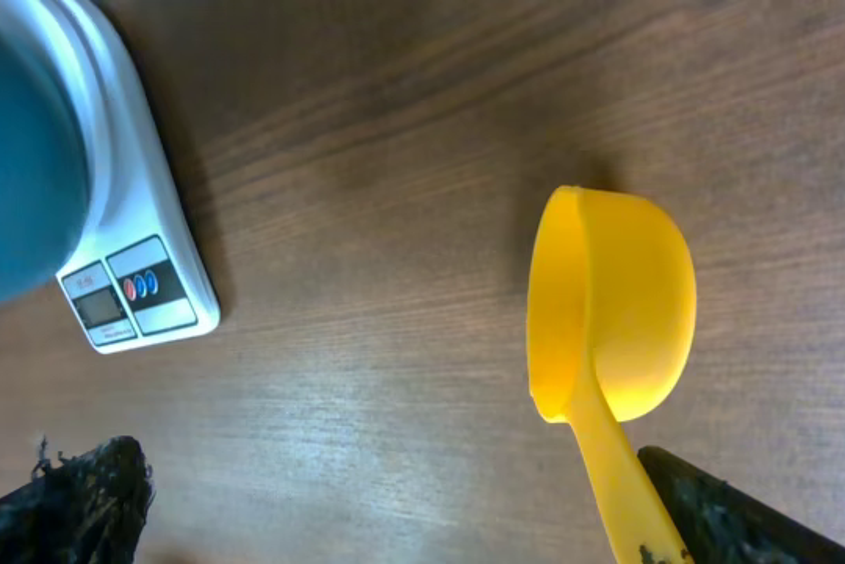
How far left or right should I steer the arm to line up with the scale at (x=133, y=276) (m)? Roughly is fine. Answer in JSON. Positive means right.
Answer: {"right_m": -0.16}
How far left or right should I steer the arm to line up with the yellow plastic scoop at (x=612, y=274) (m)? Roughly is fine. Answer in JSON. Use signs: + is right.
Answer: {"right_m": 0.05}
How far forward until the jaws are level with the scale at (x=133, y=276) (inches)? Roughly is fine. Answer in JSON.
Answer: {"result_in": 8}
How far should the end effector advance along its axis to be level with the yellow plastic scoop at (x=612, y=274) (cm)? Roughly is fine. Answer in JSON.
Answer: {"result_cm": 4}
